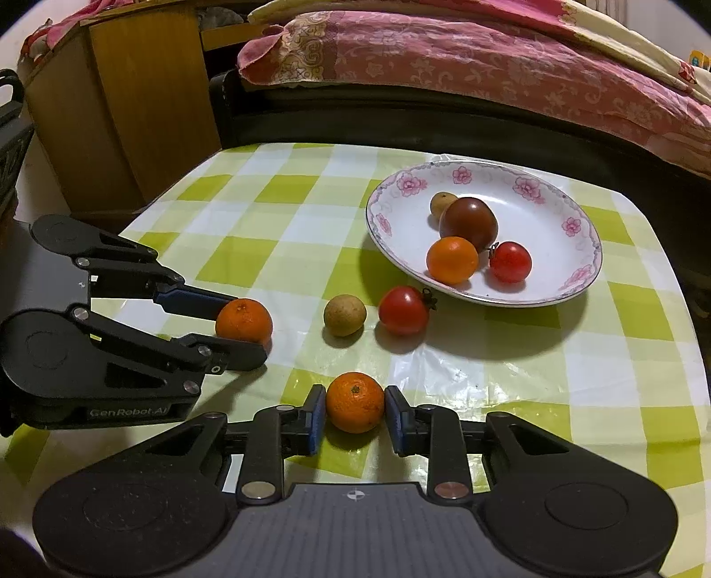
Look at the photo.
The picture puts point (x=363, y=167) at a depth of 33 cm.
Seen from the camera, point (x=474, y=165) lies further off than point (x=143, y=254) by about 11 cm.
In this image, the depth of point (x=349, y=228) is roughly 27 cm.
In this image, the depth of point (x=272, y=336) is roughly 21 cm.
The distance between the lens and point (x=178, y=333) is 21 cm.
In this image, the depth of point (x=256, y=278) is roughly 24 cm.
Measured point to point, point (x=143, y=254) and point (x=272, y=336) are 10 cm apart.
